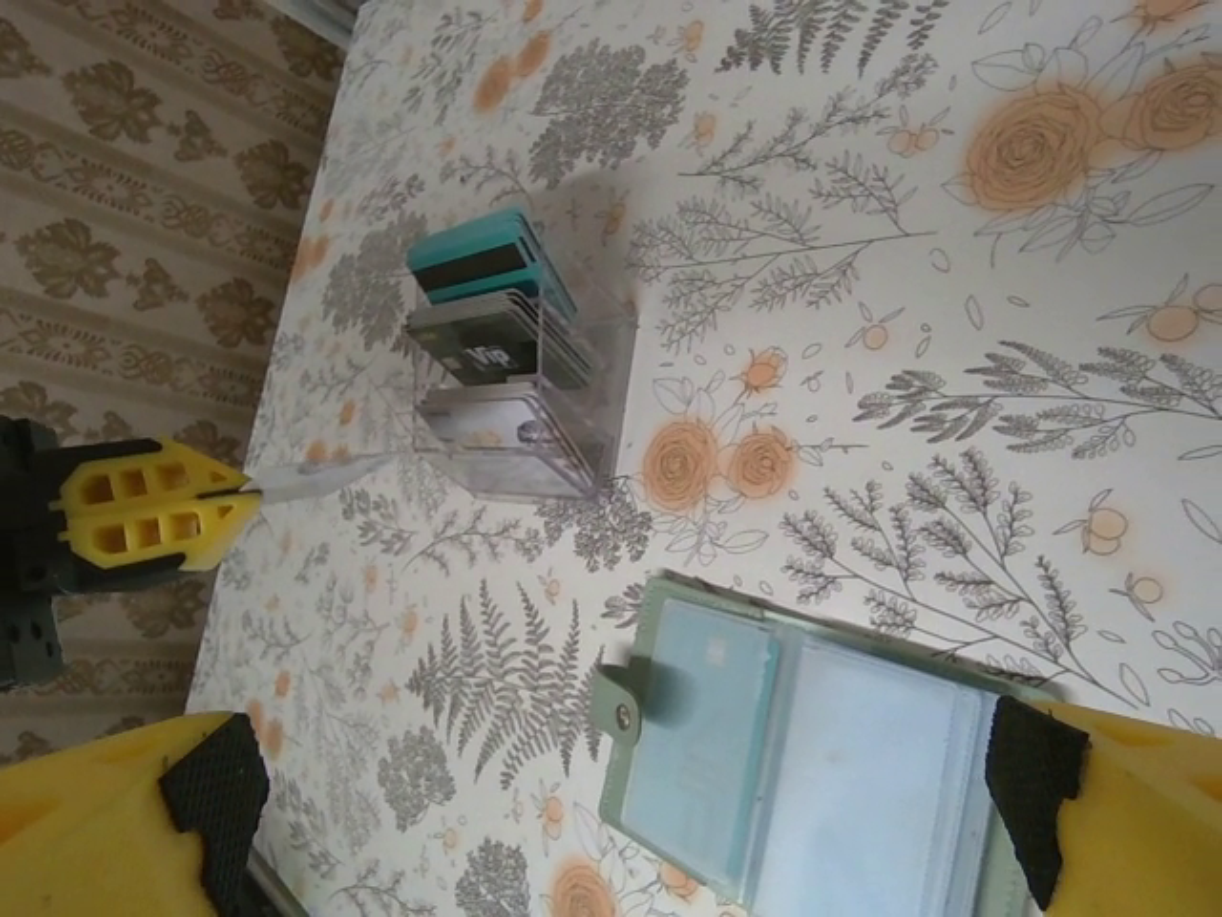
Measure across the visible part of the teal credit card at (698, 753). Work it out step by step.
Real size: about 8.9 cm
Edge pixels: (681, 850), (723, 615)
Apparent size = sqrt((723 - 681)^2 + (850 - 615)^2) = 239 px
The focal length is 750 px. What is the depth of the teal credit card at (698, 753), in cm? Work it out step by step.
Distance from the camera = focal length * real size / apparent size = 750 * 8.9 / 239 = 27.9 cm
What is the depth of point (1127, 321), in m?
0.219
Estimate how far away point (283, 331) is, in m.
0.673
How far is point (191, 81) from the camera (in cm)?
67.2
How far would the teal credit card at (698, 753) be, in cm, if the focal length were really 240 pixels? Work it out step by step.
Distance from the camera = focal length * real size / apparent size = 240 * 8.9 / 239 = 8.9 cm
